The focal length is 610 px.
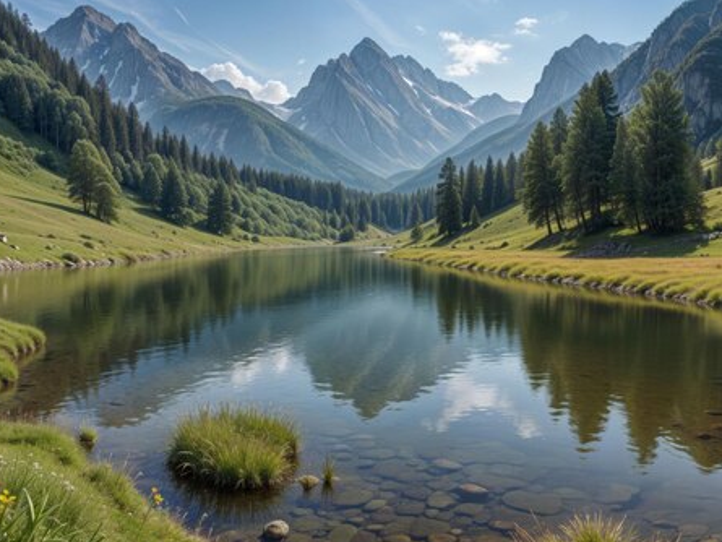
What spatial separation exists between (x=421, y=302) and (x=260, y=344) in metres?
26.6

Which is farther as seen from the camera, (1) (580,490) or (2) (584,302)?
(2) (584,302)

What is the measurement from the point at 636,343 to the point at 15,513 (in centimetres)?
3680

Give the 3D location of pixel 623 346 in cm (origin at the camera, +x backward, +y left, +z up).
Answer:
(-3621, -1586, -456)

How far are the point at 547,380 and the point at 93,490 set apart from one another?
2233 centimetres

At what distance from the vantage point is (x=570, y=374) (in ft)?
102

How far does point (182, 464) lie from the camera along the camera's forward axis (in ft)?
61.6

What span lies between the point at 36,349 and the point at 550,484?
30.8 metres

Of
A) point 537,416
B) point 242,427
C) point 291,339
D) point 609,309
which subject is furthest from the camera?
point 609,309

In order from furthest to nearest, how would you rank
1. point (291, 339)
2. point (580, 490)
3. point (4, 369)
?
point (291, 339) → point (4, 369) → point (580, 490)

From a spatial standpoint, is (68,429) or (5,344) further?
(5,344)

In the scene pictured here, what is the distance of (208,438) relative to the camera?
18989mm

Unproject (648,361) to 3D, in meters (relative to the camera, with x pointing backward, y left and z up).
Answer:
(-32.53, -15.60, -4.90)

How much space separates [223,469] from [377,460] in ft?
16.8

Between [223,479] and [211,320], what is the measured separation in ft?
114

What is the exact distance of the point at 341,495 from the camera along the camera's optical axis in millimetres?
17197

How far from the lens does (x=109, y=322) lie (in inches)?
1895

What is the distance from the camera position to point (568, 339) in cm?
3944

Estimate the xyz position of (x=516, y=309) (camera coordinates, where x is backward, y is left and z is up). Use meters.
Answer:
(-55.06, -14.19, -3.48)

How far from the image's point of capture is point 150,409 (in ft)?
84.9

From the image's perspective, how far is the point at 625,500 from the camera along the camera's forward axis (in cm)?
1643

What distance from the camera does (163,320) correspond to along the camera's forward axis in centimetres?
5066

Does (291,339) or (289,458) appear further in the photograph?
(291,339)
